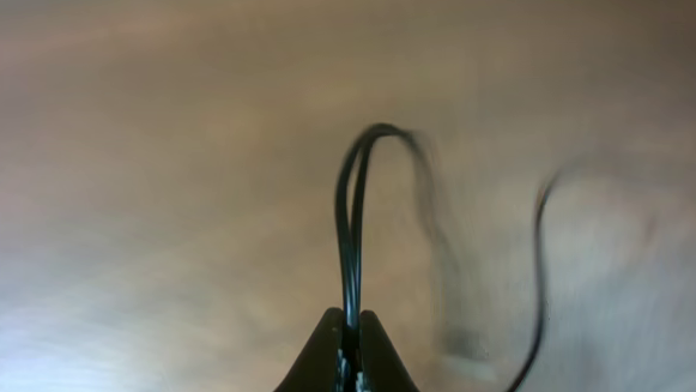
Distance of the spot at x=240, y=107 from the lens?
1. 0.33 metres 2. 0.51 metres 3. 0.79 metres
-> 1
Distance of the spot at x=260, y=139 from the lens?
1. 0.32 metres 2. 0.59 metres
-> 1
Distance of the spot at x=265, y=369 from the lens?
1. 0.12 metres 2. 0.17 metres 3. 0.25 metres 4. 0.37 metres
-> 3
Distance of the spot at x=146, y=54 from the lens?
1. 1.60 metres 2. 0.57 metres 3. 0.34 metres 4. 0.96 metres
-> 3
